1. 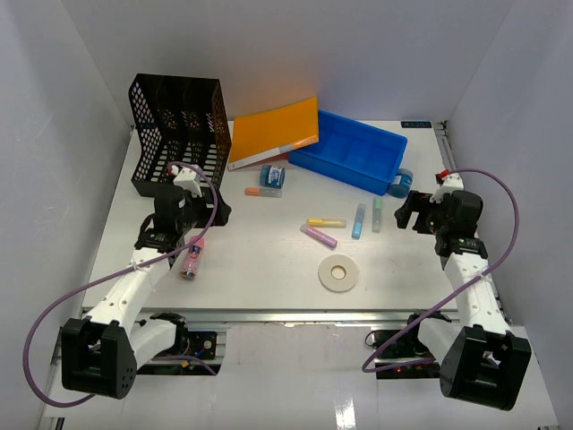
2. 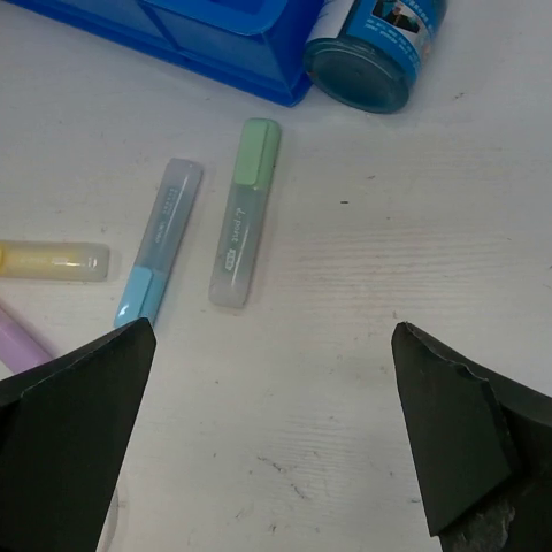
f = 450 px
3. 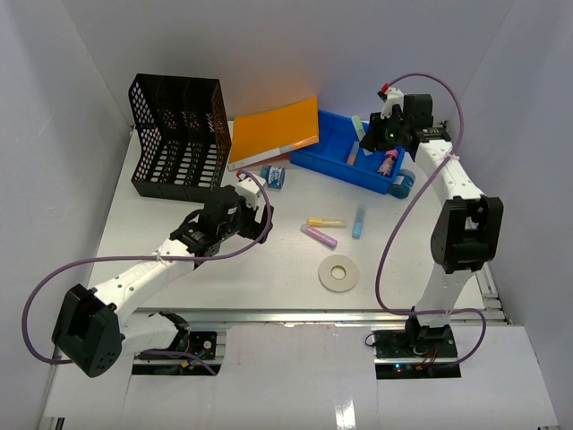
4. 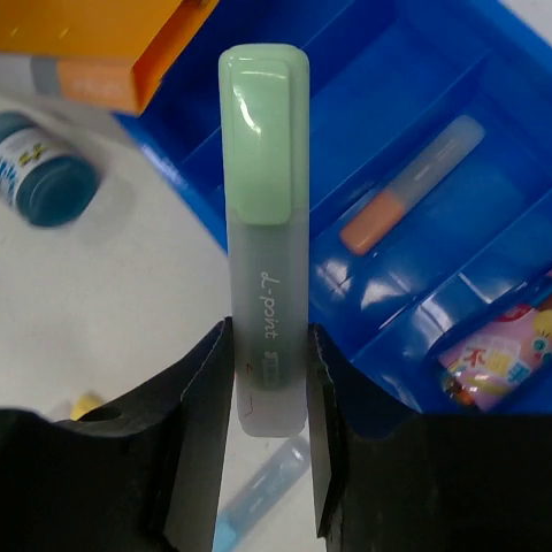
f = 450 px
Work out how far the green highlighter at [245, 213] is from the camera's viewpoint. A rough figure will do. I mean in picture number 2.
0.27 m

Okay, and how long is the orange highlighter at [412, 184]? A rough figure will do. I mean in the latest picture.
0.12 m

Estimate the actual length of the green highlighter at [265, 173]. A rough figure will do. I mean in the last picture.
0.12 m

